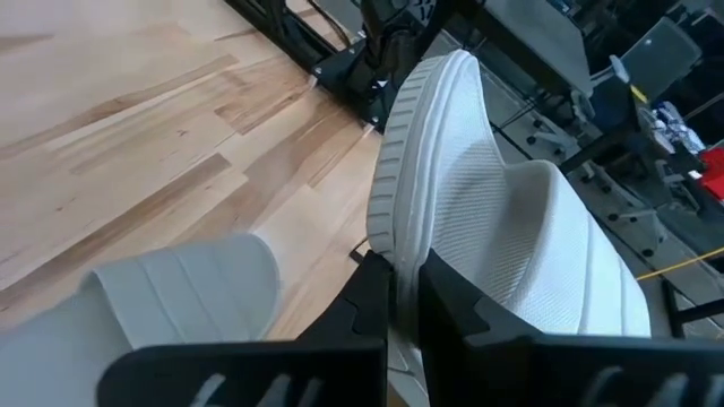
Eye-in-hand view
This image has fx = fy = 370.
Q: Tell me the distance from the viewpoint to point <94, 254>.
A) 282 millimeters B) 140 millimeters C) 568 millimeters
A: A
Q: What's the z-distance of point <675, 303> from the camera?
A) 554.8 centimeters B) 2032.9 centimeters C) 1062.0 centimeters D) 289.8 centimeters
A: D
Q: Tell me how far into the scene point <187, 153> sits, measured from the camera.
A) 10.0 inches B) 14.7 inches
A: B
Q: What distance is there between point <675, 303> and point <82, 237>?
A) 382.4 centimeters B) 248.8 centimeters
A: A
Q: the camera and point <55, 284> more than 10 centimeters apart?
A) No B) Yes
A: B
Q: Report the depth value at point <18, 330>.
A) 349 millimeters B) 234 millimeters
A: B
